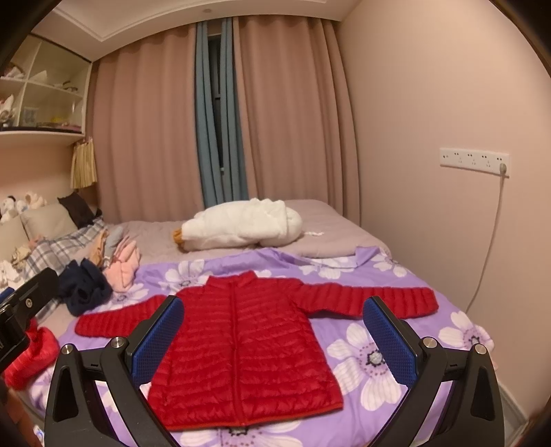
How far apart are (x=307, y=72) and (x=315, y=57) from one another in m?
0.19

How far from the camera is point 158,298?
1.950ft

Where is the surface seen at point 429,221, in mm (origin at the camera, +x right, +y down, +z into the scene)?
(823, -79, 919)

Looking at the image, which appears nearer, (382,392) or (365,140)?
(382,392)

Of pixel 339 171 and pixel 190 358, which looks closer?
pixel 190 358

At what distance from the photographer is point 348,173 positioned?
1.55 meters

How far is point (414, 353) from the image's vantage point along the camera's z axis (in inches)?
2.33

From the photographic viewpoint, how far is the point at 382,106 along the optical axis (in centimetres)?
107.3

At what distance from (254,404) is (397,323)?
1.066ft

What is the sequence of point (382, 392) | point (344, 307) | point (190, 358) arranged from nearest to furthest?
point (382, 392) → point (190, 358) → point (344, 307)

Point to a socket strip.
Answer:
[474,159]

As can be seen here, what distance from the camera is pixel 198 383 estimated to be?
1.080 ft

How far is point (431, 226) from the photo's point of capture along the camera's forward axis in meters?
0.91

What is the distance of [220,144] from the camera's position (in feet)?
4.63

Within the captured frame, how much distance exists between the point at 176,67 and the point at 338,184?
1621 millimetres

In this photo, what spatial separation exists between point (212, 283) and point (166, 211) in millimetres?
1058

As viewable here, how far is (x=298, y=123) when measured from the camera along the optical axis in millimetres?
1400

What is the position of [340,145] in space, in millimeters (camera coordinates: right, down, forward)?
(514, -711, 1521)
